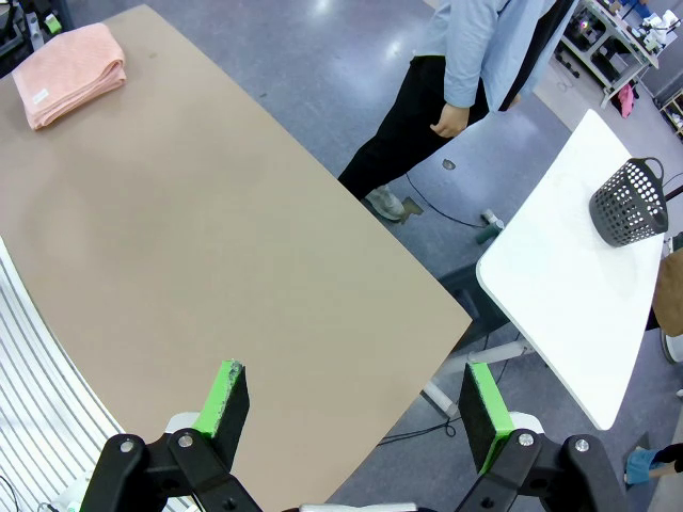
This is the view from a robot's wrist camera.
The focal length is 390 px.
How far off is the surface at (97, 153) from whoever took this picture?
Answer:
0.64 m.
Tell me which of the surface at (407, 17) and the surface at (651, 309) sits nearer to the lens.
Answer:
The surface at (651, 309).
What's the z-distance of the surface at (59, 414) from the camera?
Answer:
0.57 m.
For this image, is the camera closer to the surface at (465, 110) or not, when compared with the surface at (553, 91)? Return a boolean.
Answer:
True
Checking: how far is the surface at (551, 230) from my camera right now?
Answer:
0.93 m.
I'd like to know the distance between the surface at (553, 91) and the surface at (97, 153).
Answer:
3.59 m.
